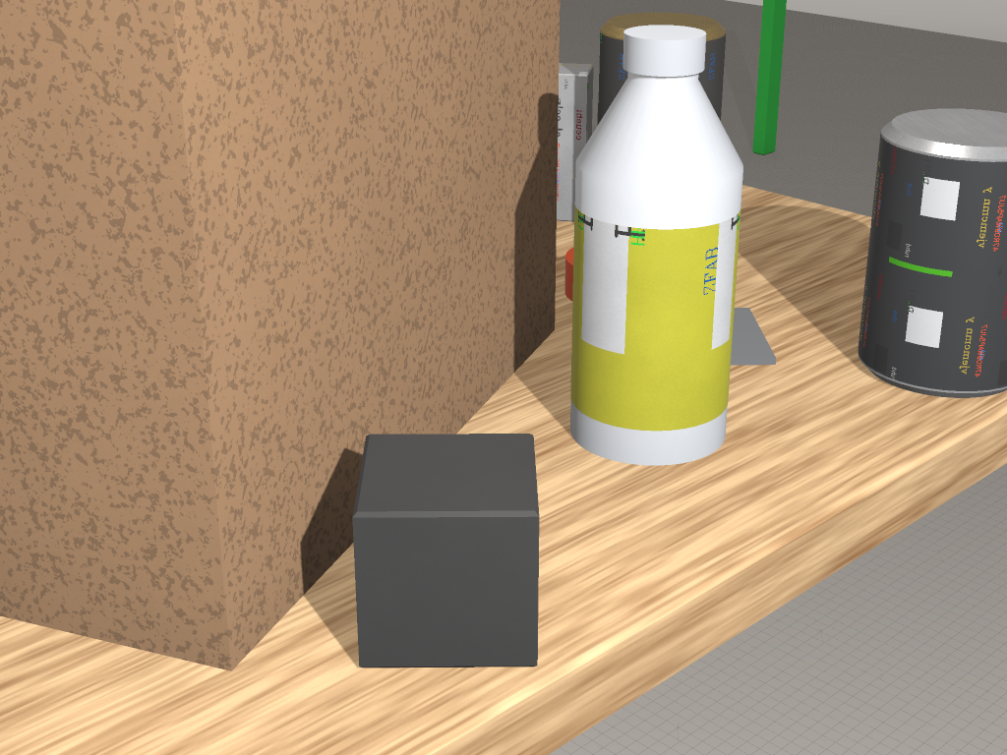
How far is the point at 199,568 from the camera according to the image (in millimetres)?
439

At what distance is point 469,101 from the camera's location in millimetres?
564

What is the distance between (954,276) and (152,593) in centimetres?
35.0

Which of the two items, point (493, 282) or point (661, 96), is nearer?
point (661, 96)

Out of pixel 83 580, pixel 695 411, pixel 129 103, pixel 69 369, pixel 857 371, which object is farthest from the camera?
pixel 857 371

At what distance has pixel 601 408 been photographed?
1.888 ft

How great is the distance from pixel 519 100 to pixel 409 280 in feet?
0.40

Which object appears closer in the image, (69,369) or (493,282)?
(69,369)

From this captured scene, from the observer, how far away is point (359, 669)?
0.45 metres

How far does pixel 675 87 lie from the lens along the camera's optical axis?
21.12 inches

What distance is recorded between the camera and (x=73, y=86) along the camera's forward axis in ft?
1.28

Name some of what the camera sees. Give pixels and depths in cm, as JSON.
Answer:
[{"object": "cube", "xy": [446, 551], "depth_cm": 43.5}]

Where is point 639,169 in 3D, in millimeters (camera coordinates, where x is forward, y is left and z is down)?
(534, -49, -75)

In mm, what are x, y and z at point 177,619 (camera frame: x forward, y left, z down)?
(451, 99, 74)

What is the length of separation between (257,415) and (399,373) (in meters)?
0.10

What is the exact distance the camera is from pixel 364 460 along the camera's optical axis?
46.1cm

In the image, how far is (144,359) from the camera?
41.7 centimetres

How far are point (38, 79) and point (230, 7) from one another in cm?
5.4
